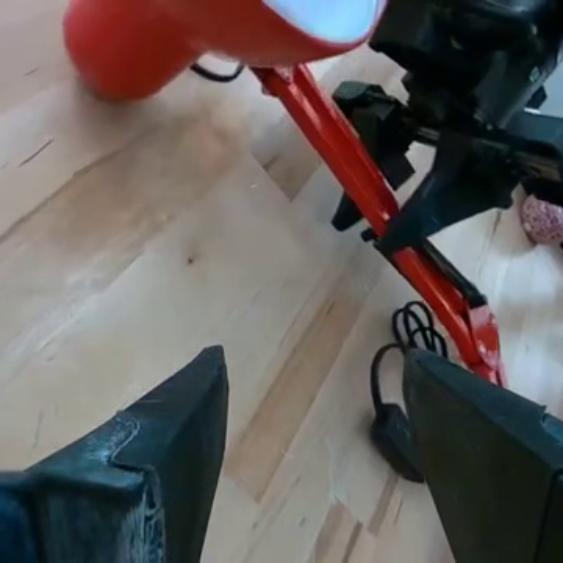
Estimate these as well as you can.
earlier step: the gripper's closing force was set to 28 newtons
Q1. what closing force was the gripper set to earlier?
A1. 28 newtons

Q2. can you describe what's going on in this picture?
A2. a red desk lamp is on a light wooden surface, with a black gripper at its arm and a black cord nearby. two dark gripper fingers poke in from the bottom corners. there's also a bit of something pinkish at the right edge.

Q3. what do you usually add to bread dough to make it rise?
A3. yeast

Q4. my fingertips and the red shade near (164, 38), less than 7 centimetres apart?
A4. No

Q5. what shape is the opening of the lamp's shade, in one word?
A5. round

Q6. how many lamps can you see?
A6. just one

